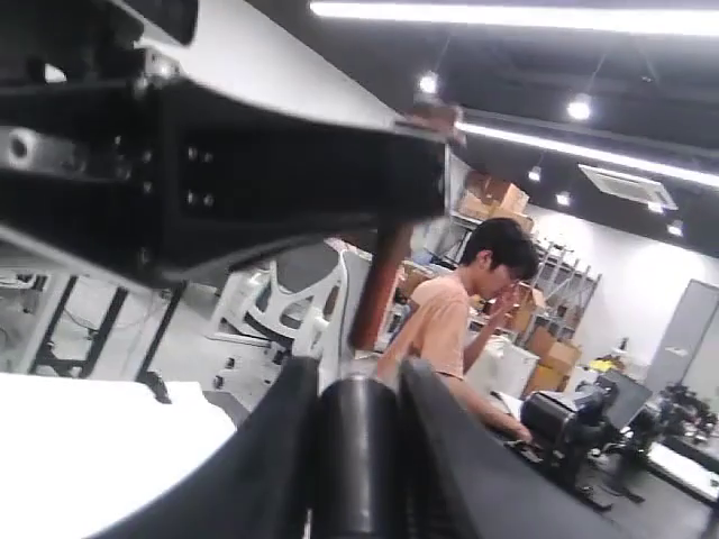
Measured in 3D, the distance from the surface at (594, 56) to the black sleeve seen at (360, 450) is 4.52 metres.
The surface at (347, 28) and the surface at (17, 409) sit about 4.47 metres from each other.
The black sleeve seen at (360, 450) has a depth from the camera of 0.09 metres.
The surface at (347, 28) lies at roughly 4.63 metres from the camera.
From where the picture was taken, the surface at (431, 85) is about 5.25 metres away.
